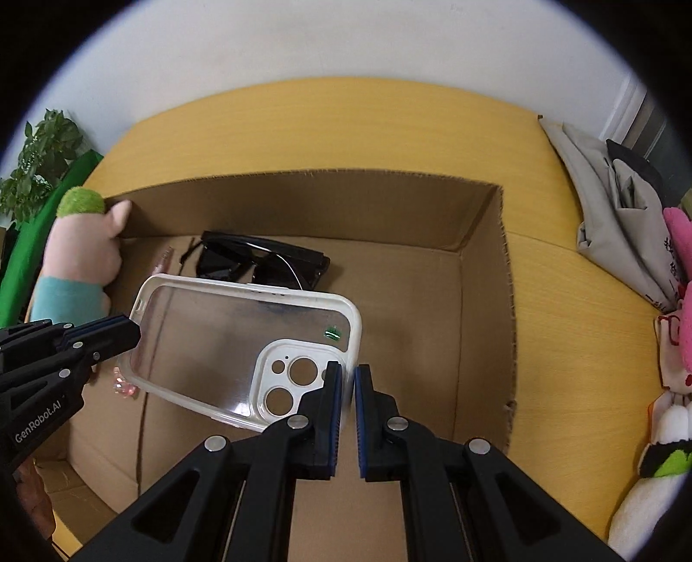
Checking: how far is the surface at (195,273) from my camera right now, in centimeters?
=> roughly 22.3 centimeters
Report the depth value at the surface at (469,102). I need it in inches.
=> roughly 14.0 inches
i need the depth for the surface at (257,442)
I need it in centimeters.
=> roughly 6.7 centimeters
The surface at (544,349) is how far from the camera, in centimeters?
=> roughly 18.4 centimeters
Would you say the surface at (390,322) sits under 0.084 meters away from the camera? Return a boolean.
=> false
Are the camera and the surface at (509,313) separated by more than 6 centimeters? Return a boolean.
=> true
